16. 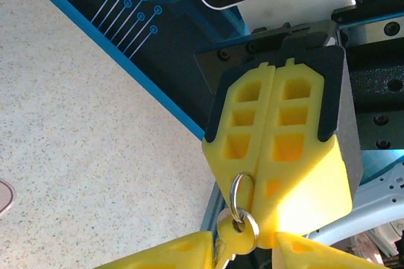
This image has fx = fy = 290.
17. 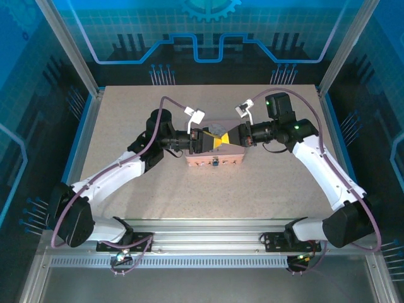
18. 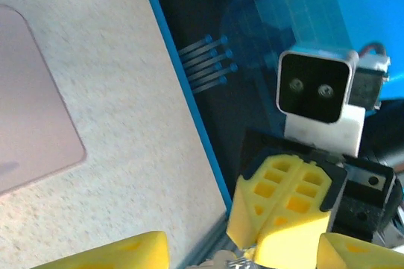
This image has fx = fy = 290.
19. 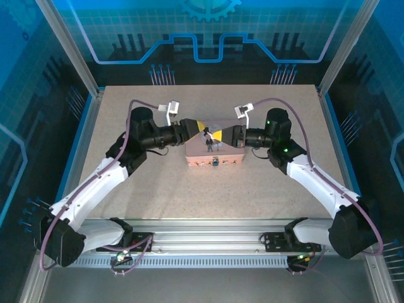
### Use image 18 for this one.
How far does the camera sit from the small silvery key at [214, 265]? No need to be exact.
143 mm

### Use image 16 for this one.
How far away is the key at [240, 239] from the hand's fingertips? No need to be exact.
6 mm

